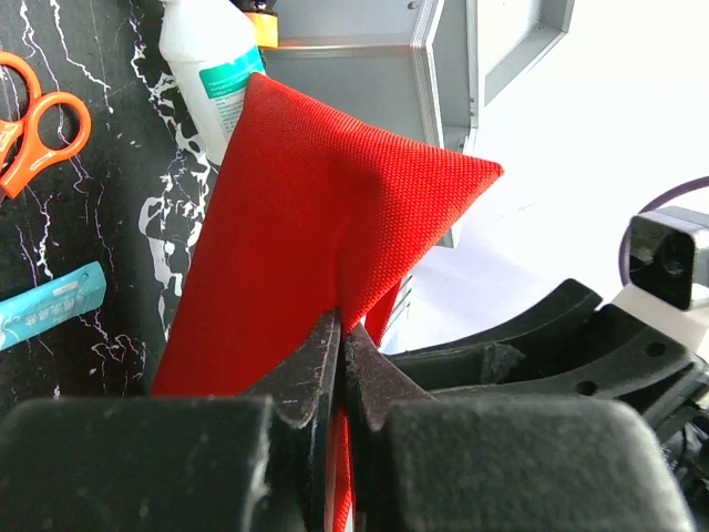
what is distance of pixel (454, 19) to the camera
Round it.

That's 0.38 m.

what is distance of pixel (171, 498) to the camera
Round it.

That's 0.03 m.

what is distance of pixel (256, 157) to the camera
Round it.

That's 0.17 m.

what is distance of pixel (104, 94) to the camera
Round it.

That's 0.19 m.

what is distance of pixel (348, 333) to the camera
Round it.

That's 0.13 m.

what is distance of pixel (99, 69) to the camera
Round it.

That's 0.18 m.

